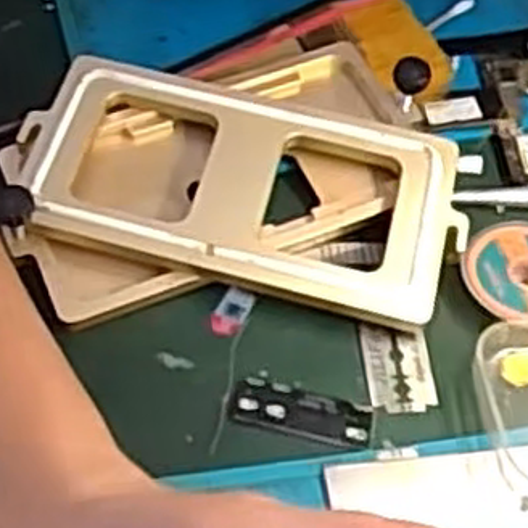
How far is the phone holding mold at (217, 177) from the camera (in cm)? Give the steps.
Endpoints: (0, 168), (457, 179)
Actual span: about 16.8 cm
Apparent span = sqrt((457 - 0)^2 + (179 - 168)^2) = 457 px
Focal length: about 1090 px
Depth = focal length * actual span / apparent span = 1090 * 16.8 / 457 = 40.1 cm
